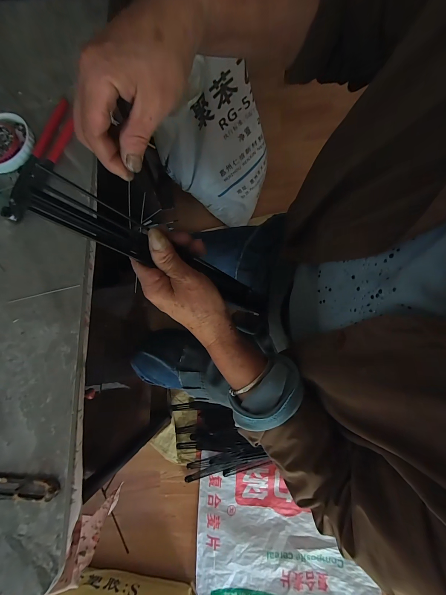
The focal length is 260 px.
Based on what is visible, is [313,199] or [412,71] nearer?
[412,71]

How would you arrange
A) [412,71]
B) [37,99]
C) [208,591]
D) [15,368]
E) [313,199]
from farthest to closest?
[208,591] → [37,99] → [15,368] → [313,199] → [412,71]

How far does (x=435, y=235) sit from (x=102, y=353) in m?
0.71

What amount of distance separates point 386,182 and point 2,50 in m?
0.63

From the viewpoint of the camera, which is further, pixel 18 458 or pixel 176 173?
pixel 176 173

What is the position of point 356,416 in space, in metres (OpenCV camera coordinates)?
(0.101, 0.090, 0.199)

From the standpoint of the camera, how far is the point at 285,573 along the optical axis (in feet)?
2.87

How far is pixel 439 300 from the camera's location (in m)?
0.16

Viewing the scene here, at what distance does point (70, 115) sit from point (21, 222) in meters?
0.18

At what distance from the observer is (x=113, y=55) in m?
0.18

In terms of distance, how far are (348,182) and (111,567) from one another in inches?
53.27

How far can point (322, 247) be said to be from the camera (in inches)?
10.82

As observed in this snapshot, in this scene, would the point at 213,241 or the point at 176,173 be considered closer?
the point at 213,241

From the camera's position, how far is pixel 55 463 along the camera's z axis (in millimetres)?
280

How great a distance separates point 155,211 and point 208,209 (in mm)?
248

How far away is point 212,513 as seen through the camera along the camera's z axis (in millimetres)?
930

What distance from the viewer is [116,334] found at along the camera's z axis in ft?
2.34

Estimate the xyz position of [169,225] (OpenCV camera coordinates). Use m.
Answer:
(-0.250, -0.329, 1.205)

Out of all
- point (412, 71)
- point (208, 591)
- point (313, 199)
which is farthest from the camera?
point (208, 591)

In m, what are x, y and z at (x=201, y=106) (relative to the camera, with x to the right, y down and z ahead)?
(-0.076, -0.625, 0.880)

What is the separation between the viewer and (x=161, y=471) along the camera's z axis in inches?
38.45

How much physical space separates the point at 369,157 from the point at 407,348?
139 millimetres

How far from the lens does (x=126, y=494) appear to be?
93.5 centimetres
